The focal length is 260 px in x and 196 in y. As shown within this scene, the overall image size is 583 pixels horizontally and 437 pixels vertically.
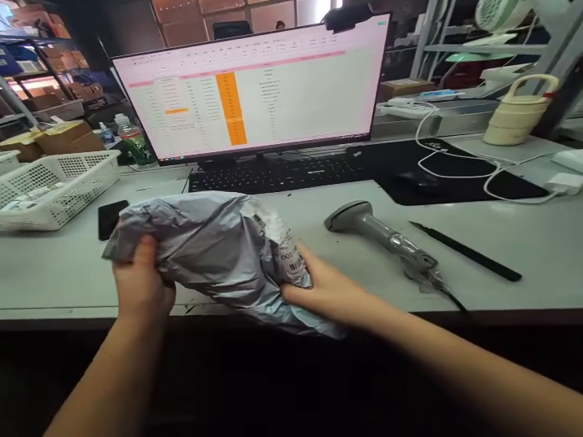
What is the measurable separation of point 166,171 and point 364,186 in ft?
1.898

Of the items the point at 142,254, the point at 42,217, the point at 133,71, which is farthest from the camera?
the point at 42,217

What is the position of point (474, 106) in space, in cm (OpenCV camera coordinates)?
(59.6, -50.7, 98.1)

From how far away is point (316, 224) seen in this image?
52.6 centimetres

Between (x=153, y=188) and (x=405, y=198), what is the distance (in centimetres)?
61.7

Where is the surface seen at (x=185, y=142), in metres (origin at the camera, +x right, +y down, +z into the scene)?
(-0.262, -0.252, 0.580)

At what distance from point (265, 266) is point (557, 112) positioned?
0.972 meters

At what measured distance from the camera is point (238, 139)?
23.76 inches

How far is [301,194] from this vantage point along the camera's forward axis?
0.614 meters

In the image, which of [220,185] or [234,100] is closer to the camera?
[234,100]

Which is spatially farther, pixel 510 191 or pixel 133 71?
pixel 510 191

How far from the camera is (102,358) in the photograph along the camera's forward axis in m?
0.246

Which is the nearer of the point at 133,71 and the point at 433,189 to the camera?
the point at 133,71

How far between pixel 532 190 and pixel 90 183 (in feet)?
3.263

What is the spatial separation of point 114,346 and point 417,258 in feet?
1.253

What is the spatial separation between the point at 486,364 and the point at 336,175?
1.549 feet

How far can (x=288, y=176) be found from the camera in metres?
0.645

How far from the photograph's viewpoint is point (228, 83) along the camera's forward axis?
19.39 inches

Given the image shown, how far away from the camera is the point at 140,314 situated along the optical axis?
24.9cm

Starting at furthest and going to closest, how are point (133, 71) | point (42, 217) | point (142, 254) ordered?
point (42, 217), point (133, 71), point (142, 254)

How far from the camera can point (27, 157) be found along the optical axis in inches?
26.89

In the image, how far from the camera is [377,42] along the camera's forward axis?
1.652 feet

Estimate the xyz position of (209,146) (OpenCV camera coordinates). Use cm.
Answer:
(-20.4, -24.3, 60.8)
